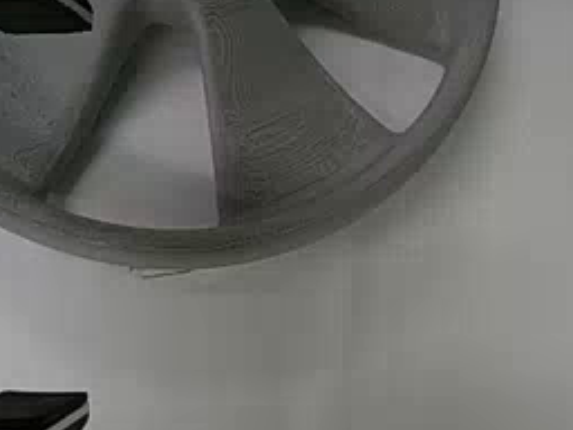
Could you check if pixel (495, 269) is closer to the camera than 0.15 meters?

No.

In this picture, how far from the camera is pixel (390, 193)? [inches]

8.1 inches, roughly.

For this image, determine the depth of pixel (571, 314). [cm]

I'd say 24.8 centimeters.

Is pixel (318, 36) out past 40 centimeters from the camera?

No.

